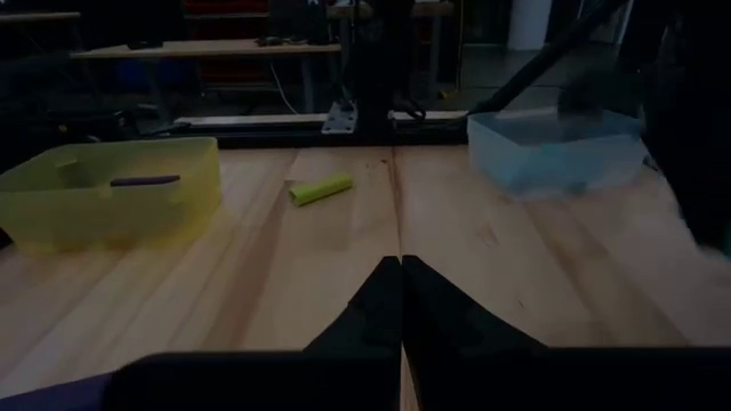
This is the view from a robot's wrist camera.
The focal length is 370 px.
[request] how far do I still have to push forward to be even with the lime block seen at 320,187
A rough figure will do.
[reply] Approx. 31 centimeters.
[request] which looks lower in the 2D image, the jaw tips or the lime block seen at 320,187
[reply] In the 2D image, the jaw tips appear lower than the lime block seen at 320,187.
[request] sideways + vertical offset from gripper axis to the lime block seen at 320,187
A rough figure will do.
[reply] Shift 7 centimeters left and 7 centimeters down.
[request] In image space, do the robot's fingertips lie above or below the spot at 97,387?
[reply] The robot's fingertips appear above the spot at 97,387 in the photo.
